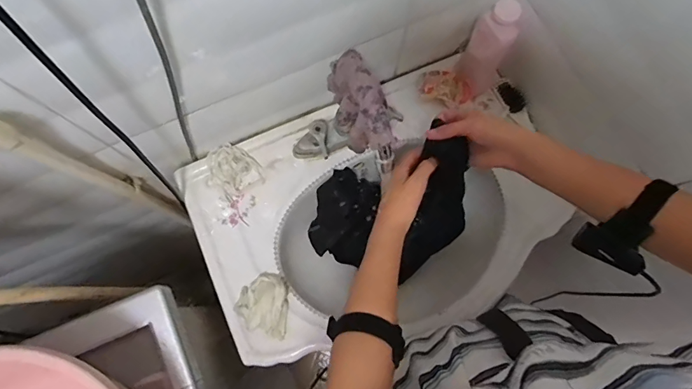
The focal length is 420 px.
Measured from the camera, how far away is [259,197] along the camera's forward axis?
0.71 metres

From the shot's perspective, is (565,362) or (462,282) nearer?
(565,362)

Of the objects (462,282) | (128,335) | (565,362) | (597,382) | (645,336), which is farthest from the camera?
(645,336)

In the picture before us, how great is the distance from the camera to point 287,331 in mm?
655

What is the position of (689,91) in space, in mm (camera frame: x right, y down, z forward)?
(388, -116, 470)

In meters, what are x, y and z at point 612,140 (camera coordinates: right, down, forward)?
(0.375, -0.076, 0.585)

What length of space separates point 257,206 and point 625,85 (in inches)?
21.98

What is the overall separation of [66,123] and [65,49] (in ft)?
0.43

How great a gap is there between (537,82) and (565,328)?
0.39 metres

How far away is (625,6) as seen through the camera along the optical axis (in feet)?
1.62

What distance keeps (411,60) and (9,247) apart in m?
0.82

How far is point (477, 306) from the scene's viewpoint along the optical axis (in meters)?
0.67

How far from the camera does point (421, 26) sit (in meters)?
0.65

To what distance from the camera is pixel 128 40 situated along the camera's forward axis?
1.346 feet

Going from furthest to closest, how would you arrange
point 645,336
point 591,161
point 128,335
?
1. point 645,336
2. point 128,335
3. point 591,161

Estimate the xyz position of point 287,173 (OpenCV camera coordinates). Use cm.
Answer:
(-10.2, -3.6, 72.7)

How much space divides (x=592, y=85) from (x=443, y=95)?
0.772 feet

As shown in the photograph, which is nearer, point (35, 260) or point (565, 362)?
point (565, 362)

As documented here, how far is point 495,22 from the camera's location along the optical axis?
2.059ft

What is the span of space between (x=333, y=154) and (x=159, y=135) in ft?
0.91

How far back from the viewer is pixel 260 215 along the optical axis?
2.302 feet

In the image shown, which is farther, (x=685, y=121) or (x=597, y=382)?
(x=685, y=121)

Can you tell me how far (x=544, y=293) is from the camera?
0.98 meters
